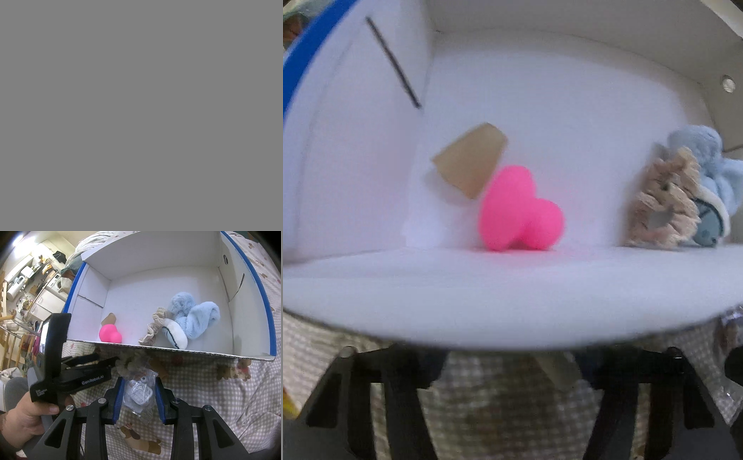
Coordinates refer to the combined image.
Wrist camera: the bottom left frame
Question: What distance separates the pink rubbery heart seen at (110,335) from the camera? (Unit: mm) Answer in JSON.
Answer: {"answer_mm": 222}

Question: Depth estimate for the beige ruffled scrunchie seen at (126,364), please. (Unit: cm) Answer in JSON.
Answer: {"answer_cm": 17.2}

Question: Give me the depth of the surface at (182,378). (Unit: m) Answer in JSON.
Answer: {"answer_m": 0.162}

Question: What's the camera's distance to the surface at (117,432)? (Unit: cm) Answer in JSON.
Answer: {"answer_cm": 15.3}

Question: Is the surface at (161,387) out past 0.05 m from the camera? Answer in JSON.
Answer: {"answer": true}

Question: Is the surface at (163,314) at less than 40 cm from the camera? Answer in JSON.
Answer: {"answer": true}

